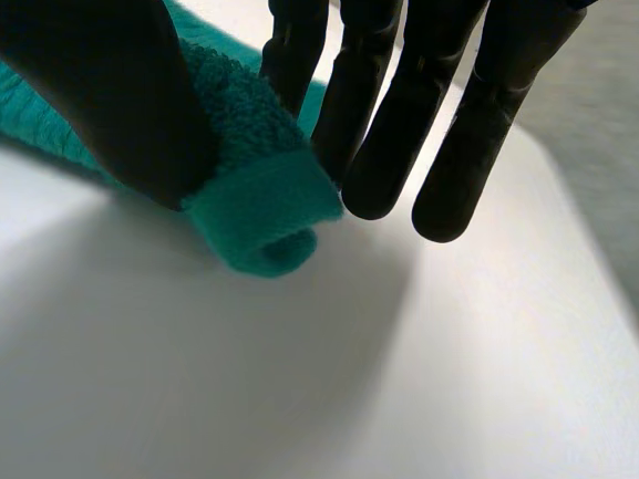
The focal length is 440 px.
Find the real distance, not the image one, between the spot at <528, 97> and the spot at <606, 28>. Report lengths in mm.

108

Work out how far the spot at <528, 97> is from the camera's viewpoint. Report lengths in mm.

575

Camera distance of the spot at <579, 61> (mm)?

540

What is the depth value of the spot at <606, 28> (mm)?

517

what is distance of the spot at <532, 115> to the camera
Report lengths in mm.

584

